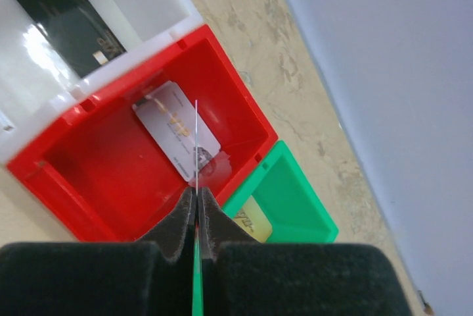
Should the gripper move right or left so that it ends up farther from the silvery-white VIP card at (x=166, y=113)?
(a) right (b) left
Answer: a
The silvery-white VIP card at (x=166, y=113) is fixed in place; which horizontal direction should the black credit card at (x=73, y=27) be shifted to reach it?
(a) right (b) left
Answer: a
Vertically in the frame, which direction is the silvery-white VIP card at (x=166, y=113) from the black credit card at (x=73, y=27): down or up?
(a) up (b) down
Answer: b
